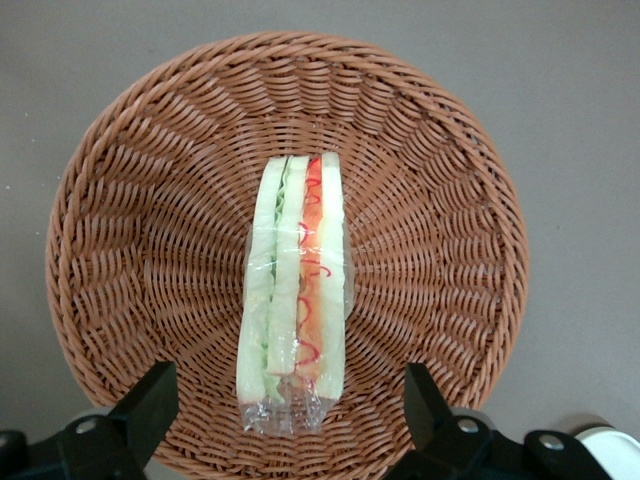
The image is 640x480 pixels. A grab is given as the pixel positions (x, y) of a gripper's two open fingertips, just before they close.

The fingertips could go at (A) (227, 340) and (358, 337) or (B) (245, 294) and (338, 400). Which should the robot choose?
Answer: A

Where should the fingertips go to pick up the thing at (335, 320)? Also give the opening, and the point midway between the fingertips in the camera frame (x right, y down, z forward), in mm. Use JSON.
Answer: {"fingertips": [[215, 335], [372, 313]], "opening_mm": 80, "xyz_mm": [-14, 40, 195]}

